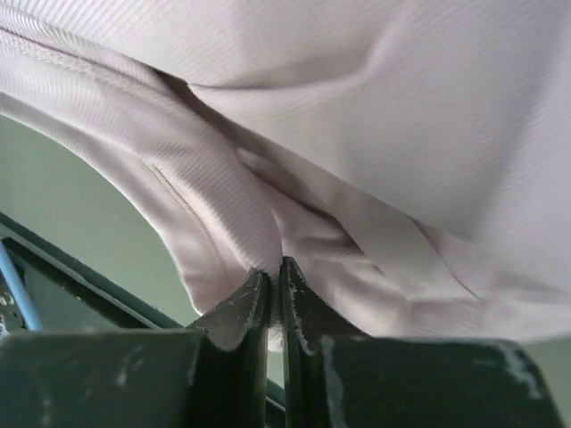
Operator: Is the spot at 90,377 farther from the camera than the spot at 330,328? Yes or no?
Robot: No.
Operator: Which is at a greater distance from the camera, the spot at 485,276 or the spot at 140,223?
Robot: spot at 140,223
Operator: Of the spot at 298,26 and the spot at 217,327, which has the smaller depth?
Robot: spot at 217,327
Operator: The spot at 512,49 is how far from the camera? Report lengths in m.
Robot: 0.092
